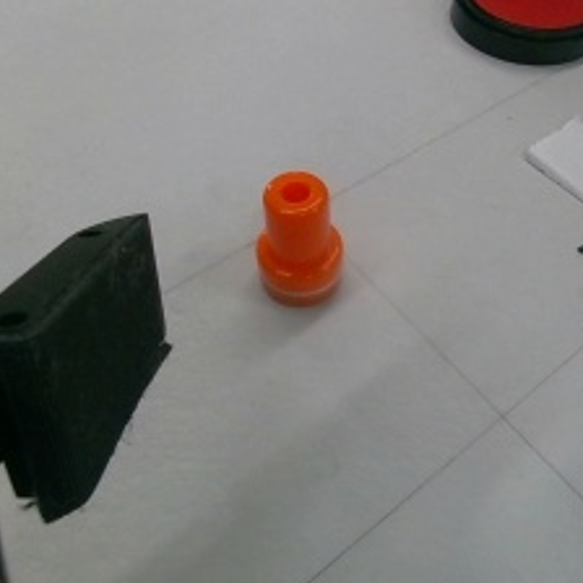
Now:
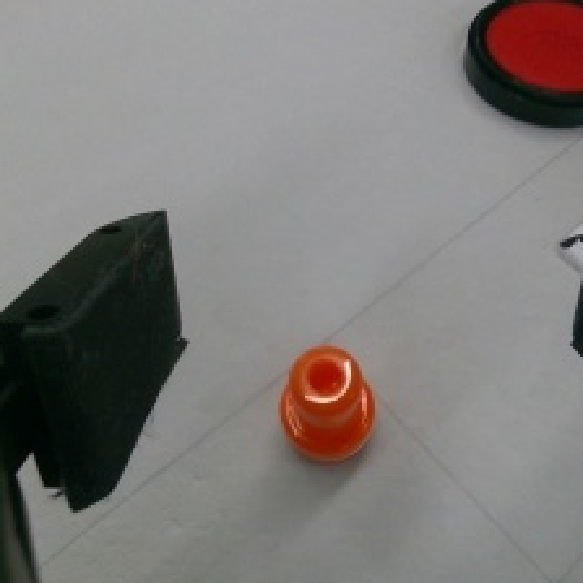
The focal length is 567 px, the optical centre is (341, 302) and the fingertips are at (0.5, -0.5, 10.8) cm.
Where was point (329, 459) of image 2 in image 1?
[298, 295]
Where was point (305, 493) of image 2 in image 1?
[275, 328]
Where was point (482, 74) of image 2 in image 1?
[465, 16]
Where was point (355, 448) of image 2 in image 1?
[323, 286]
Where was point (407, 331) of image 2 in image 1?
[381, 208]
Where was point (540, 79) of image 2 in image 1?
[516, 18]
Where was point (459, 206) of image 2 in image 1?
[436, 119]
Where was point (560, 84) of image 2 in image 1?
[535, 22]
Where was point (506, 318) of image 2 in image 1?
[474, 205]
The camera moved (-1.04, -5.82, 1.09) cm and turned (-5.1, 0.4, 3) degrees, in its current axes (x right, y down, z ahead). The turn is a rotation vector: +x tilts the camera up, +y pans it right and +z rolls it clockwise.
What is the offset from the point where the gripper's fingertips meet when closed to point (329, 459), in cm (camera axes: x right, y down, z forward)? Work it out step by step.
In image 1: (298, 295)
Lens distortion: small
Without the rotation = (298, 295) rotated by (5.1, -0.4, -3) degrees = (292, 247)
Shift in y = 247 − 459 = -212 px
Pixels from centre = 247 − 302 = -55 px
Depth = (focal length × move down − pixels from centre × move ahead) / shift = (567 × (-5.82) − (-55) × 1.09) / (-212) = (-3299.94 − (-59.95)) / (-212) = -3239.99 / (-212) = 15.3 cm
Right of the camera = (x − centre x) × depth / focal length = (329 − 341) × 15.3 / 567 = -0.3 cm
Down from the camera = (y − centre y) × depth / focal length = (459 − 302) × 15.3 / 567 = 4.2 cm
Offset = (right, down, depth) − fingertips = (-0.3, 4.2, 15.3) − (0.5, -0.5, 10.8) = (-0.8, 4.7, 4.5) cm
If I closed now, would that point be between the fingertips? no
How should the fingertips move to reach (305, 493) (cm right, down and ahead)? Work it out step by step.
In image 1: (275, 328)
Lens distortion: small
Without the rotation = (275, 328) rotated by (5.1, -0.4, -3) degrees = (271, 281)
Shift in y = 281 − 493 = -212 px
Pixels from centre = 281 − 302 = -21 px
Depth = (focal length × move down − pixels from centre × move ahead) / shift = (567 × (-5.82) − (-21) × 1.09) / (-212) = (-3299.94 − (-22.89)) / (-212) = -3277.05 / (-212) = 15.5 cm
Right of the camera = (x − centre x) × depth / focal length = (305 − 341) × 15.5 / 567 = -1.0 cm
Down from the camera = (y − centre y) × depth / focal length = (493 − 302) × 15.5 / 567 = 5.2 cm
Offset = (right, down, depth) − fingertips = (-1.0, 5.2, 15.5) − (0.5, -0.5, 10.8) = (-1.5, 5.7, 4.7) cm
If I closed now, would that point be between the fingertips? no
